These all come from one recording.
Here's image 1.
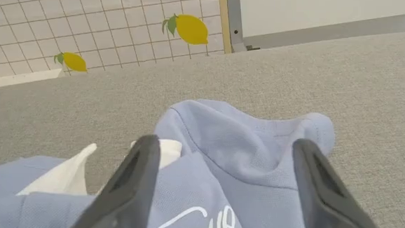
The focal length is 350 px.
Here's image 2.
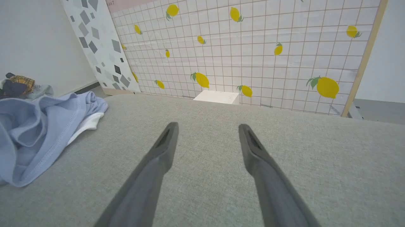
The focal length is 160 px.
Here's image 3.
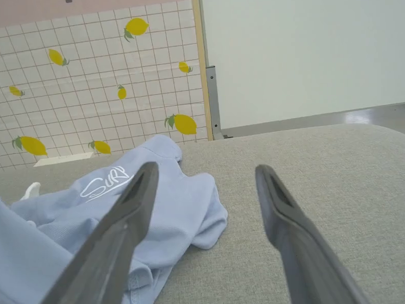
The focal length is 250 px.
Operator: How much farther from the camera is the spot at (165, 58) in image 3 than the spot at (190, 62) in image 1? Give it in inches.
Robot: 16.3 in
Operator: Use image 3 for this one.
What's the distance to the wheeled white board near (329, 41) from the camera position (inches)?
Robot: 42.5 in
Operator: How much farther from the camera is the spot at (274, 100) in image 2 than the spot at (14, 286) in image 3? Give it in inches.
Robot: 23.9 in
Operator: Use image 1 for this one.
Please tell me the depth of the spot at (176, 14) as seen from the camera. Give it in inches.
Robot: 36.1 in
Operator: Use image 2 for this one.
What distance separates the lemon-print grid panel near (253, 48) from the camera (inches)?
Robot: 27.0 in
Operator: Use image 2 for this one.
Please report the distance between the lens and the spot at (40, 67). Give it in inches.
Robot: 54.2 in
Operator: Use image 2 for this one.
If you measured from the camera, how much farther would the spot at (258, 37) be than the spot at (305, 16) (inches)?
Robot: 4.2 in
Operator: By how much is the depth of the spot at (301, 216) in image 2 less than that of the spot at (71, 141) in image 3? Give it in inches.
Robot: 35.9 in
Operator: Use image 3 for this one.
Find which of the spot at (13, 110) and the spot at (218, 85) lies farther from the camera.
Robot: The spot at (218, 85)
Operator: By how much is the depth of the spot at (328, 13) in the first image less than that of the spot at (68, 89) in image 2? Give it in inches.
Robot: 18.4 in
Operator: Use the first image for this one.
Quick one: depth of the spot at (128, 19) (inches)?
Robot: 36.2 in
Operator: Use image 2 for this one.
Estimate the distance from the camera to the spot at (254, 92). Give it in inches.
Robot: 31.3 in
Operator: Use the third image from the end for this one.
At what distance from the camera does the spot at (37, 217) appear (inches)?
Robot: 6.5 in
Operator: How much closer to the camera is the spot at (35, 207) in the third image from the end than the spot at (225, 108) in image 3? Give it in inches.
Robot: 39.7 in
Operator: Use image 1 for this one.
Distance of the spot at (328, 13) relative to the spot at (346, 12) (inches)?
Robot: 2.4 in
